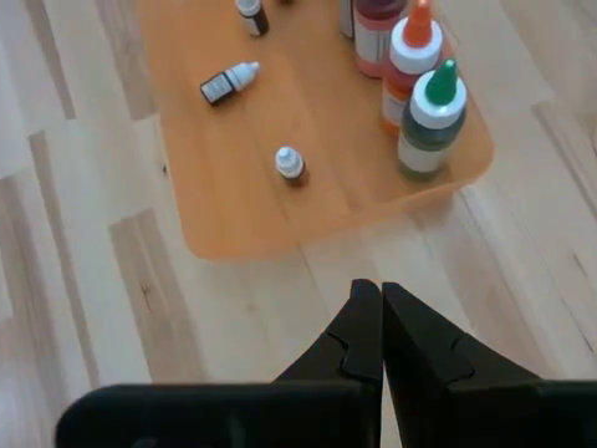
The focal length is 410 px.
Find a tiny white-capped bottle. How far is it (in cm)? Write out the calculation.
Location: (230, 81)
Opposite edges: (204, 97), (259, 65)
Span in the image = √((259 - 204)² + (97 - 65)²) = 64 px
Real span ≈ 4.9 cm
Distance from the camera = focal length × real span / span in the image = 410 × 4.9 / 64 = 31.4 cm
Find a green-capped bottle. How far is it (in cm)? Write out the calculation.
Location: (434, 113)
Opposite edges: (406, 107), (457, 130)
Span in the image = √((457 - 406)² + (130 - 107)²) = 56 px
Real span ≈ 3.0 cm
Distance from the camera = focal length × real span / span in the image = 410 × 3.0 / 56 = 22.0 cm
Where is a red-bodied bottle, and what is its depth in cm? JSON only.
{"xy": [373, 36], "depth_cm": 26.5}
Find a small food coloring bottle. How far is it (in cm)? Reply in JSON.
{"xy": [418, 39], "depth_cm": 20.8}
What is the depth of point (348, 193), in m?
0.301
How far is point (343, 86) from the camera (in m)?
0.318
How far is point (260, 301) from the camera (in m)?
0.290
